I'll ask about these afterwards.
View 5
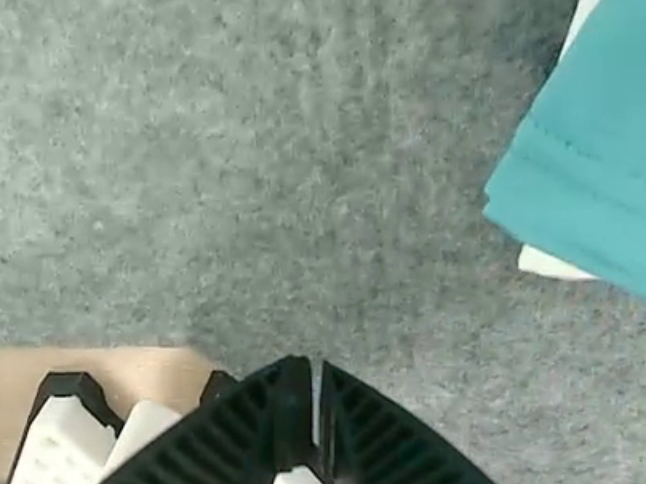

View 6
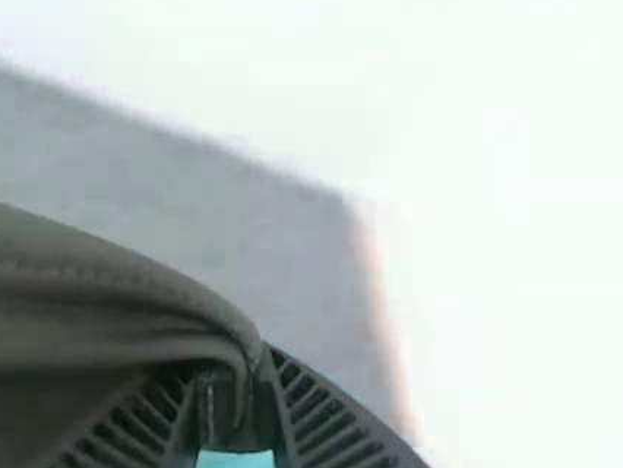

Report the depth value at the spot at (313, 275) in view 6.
Its depth is about 0.649 metres.
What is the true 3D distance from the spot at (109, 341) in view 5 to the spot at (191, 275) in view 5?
Roughly 0.037 metres in a straight line.
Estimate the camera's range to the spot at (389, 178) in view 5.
The camera is 0.191 metres from the spot at (389, 178) in view 5.
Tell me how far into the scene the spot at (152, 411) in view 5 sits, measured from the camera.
Approximately 0.225 metres.
